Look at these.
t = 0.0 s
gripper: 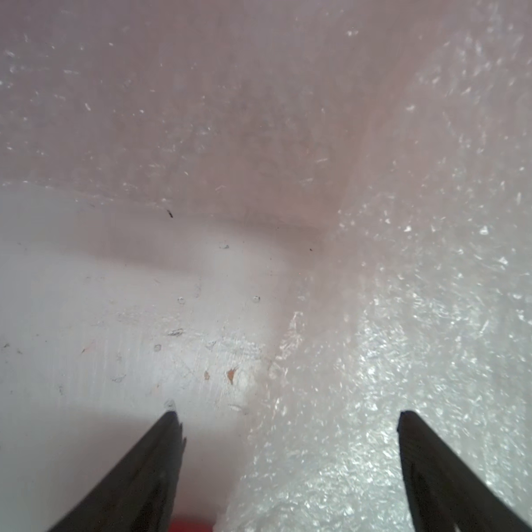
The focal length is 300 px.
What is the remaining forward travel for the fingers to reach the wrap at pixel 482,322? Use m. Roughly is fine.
0.06 m
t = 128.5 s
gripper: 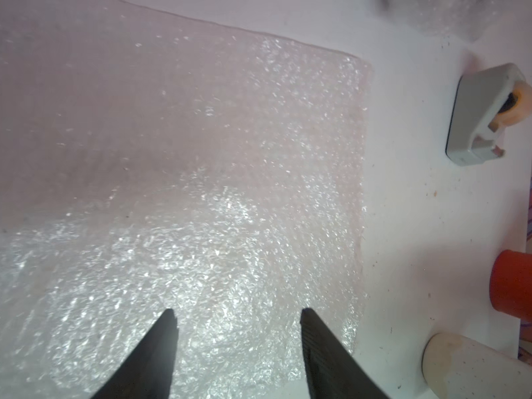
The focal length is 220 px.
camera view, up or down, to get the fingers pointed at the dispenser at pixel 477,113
Up
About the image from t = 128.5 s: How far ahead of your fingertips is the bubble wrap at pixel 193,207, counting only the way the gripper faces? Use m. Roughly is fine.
0.09 m
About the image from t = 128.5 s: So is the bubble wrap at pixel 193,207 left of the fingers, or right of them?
Left
